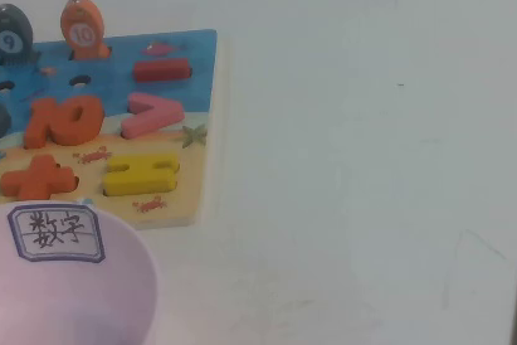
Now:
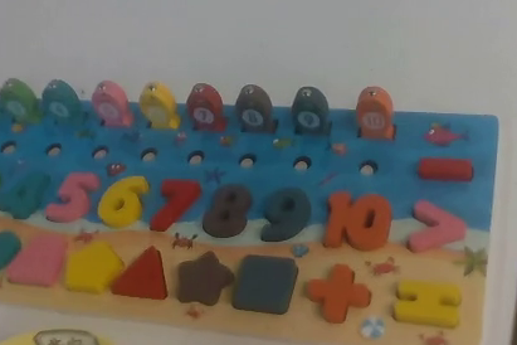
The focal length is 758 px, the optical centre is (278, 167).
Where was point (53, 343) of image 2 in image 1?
out of view
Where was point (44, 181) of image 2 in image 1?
out of view
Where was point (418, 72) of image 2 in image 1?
[137, 12]
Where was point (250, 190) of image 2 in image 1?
out of view
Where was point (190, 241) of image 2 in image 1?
out of view
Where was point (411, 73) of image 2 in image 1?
[130, 14]
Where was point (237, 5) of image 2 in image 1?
out of view
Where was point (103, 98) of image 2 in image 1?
out of view
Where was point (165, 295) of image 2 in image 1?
out of view
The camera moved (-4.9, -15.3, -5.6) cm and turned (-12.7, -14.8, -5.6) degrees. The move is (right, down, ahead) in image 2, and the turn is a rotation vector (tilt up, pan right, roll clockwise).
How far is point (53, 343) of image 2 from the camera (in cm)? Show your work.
Match in image 1: out of view, so can't triangulate
Depth by eye ≈ 41.3 cm
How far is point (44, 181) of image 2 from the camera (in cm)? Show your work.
Match in image 1: out of view, so can't triangulate
Depth by eye ≈ 53.5 cm
